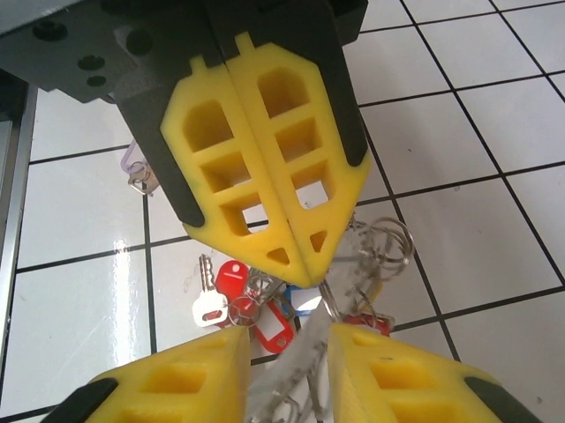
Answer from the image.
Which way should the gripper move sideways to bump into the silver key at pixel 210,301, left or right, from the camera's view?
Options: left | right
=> left
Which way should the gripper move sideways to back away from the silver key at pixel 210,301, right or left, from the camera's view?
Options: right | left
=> right
